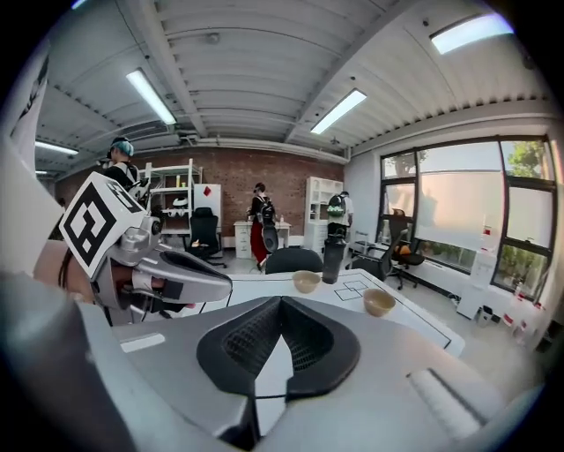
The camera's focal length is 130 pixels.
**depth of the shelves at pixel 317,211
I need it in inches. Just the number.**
134.0

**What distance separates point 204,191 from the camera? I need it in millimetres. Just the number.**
2311

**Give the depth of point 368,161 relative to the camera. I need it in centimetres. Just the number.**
278.9

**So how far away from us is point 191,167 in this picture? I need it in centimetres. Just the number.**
212.5

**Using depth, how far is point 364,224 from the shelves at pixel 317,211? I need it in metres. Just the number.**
1.247

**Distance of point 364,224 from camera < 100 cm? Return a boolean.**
False

